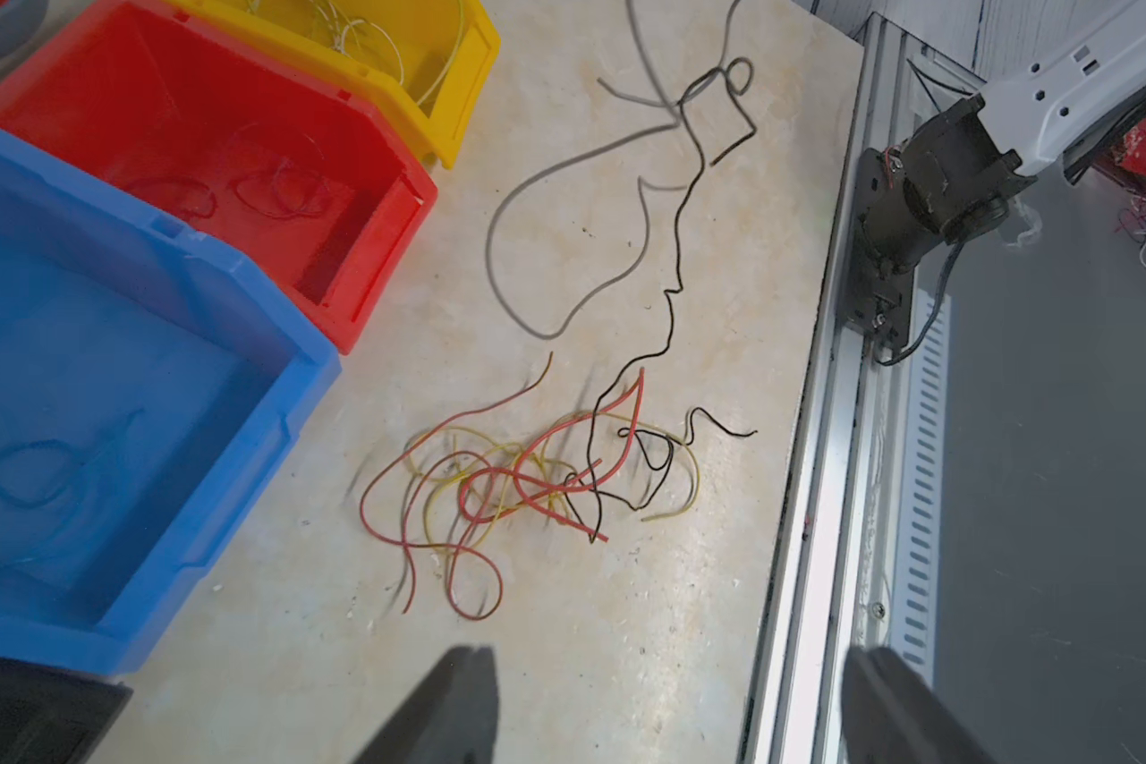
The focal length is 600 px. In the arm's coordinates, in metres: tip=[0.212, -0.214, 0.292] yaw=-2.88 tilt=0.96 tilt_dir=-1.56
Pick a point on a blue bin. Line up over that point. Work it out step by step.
Blue bin: at (48, 377)
Spot straight below the gripper: (482, 642)
Error right in the picture ≈ -0.229 m
Error up in the picture ≈ 0.115 m
Picture right, in the arm's axes = (cos(yaw), sin(yaw)) = (cos(-2.88), sin(-2.88)) = (-0.966, -0.259)
Picture up, in the arm's axes = (-sin(yaw), cos(yaw)) = (0.259, -0.966)
Move = error right × picture right + error up × picture up = -0.229 × (-0.966, -0.259) + 0.115 × (0.259, -0.966) = (0.251, -0.052) m
New position = tip + move = (0.212, -0.214) + (0.251, -0.052) = (0.463, -0.266) m
Length of the move = √(0.251² + (-0.052)²) = 0.256 m
Lined up already (within 0.02 m)? 0.256 ≥ 0.02, so no
